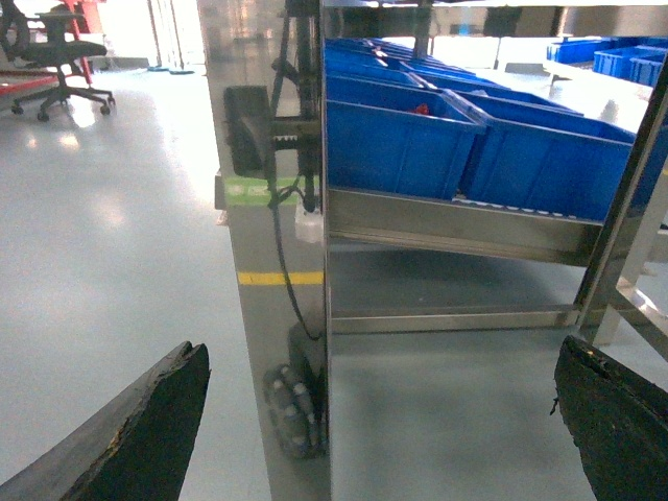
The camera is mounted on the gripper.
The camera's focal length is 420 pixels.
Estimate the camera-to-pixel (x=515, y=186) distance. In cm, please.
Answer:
88.1 centimetres
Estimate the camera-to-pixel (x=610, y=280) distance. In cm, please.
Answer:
81.3 centimetres
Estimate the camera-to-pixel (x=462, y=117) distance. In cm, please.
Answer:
89.7 centimetres
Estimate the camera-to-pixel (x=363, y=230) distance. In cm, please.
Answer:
84.8 centimetres
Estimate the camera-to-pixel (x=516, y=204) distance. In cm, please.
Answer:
90.6 centimetres
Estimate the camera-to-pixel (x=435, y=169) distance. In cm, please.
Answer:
84.4 centimetres
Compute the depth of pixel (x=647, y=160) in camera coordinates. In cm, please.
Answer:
71.4 centimetres
